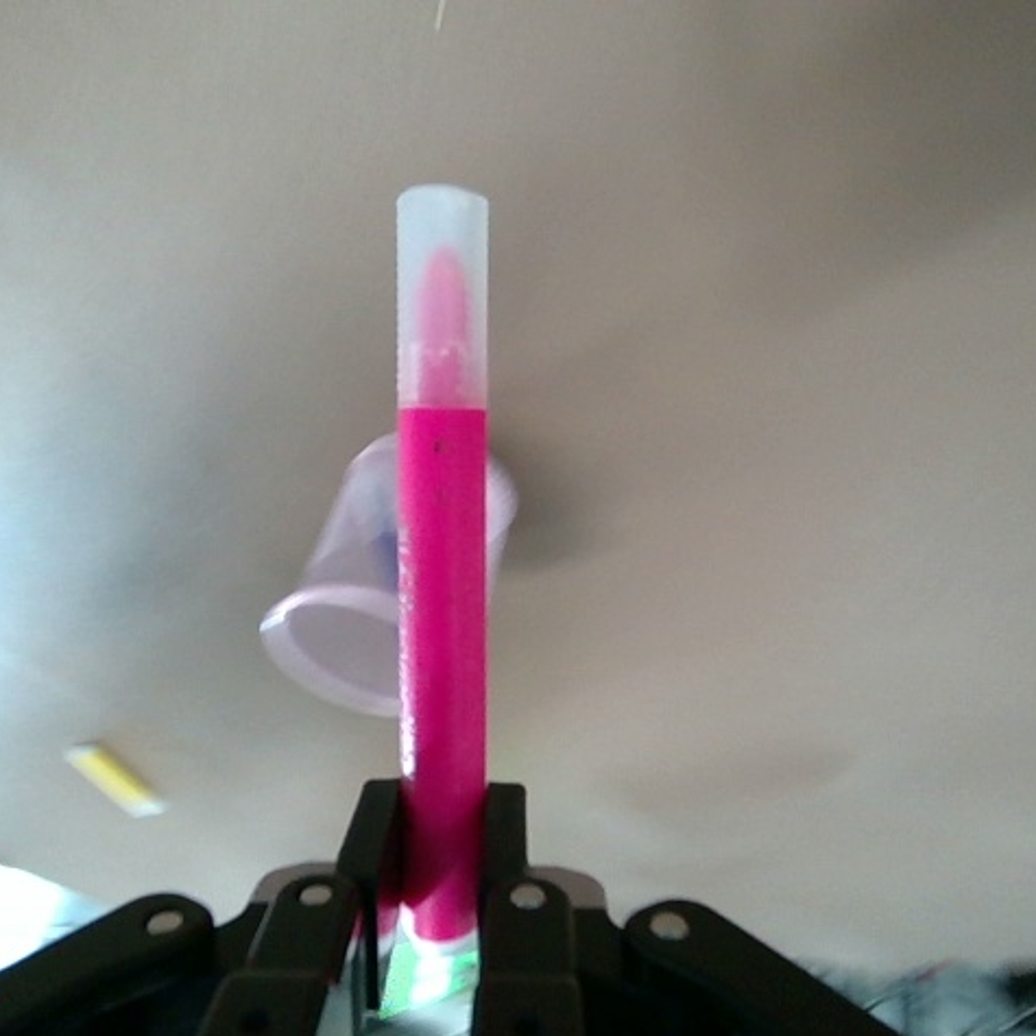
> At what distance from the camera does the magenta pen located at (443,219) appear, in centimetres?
The camera is 13.5 cm from the magenta pen located at (443,219).
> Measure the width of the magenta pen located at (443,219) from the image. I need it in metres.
About 0.014 m across.
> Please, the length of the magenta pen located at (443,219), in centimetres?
12.6 cm end to end.
